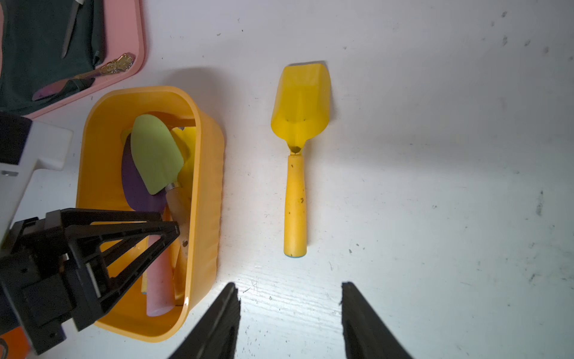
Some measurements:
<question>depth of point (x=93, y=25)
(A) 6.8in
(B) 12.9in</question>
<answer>B</answer>
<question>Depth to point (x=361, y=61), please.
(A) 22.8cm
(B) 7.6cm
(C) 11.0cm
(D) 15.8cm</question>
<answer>A</answer>
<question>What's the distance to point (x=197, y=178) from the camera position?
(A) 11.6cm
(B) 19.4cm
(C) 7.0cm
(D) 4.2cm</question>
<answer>B</answer>
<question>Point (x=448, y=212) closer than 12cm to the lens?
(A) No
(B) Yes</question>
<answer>A</answer>
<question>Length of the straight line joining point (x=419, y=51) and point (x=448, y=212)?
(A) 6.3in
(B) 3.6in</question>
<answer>A</answer>
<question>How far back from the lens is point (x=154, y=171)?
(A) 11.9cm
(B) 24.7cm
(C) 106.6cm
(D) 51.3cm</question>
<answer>B</answer>
